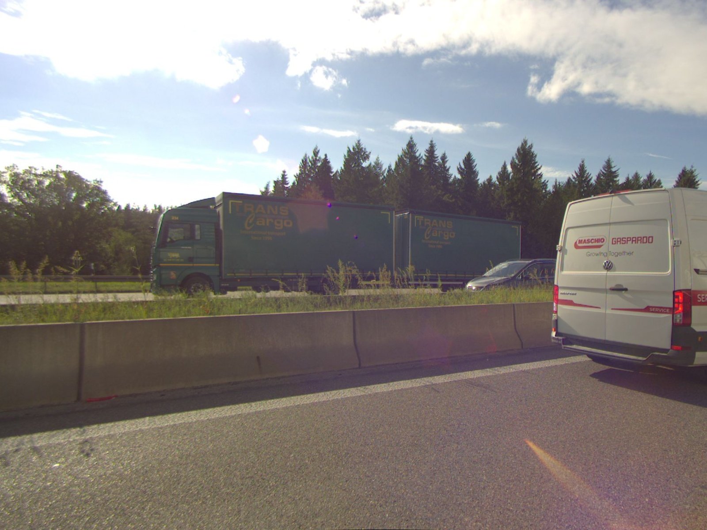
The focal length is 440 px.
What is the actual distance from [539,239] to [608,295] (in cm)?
128

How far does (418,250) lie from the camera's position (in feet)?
69.7

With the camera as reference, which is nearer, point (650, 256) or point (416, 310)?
point (650, 256)

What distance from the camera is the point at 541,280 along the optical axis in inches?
233

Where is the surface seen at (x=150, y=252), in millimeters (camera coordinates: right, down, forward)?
(-28616, -1678, 63932)

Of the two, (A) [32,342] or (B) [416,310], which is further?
(B) [416,310]

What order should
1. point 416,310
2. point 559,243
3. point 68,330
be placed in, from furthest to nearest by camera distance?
point 416,310 → point 559,243 → point 68,330

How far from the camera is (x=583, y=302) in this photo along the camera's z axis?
5366mm

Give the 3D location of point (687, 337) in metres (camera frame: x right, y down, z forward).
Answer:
(3.96, 0.82, 4.87)

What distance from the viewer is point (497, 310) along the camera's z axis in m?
8.17

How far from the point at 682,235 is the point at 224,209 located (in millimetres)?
16777

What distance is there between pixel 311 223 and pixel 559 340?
556 inches

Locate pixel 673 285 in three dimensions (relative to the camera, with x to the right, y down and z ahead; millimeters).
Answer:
(3744, 231, 4839)

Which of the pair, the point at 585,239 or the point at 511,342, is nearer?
the point at 585,239

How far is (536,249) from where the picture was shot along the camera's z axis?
6082 millimetres

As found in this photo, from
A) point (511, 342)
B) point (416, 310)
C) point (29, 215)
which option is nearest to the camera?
point (416, 310)

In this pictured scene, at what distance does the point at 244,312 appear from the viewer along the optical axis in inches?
260

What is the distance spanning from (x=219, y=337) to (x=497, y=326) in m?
5.04

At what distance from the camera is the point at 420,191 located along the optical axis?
257ft

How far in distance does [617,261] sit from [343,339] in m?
3.87

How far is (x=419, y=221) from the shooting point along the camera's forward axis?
21.7 meters

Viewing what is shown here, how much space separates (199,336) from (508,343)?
5.38m

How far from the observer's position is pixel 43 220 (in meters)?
55.7
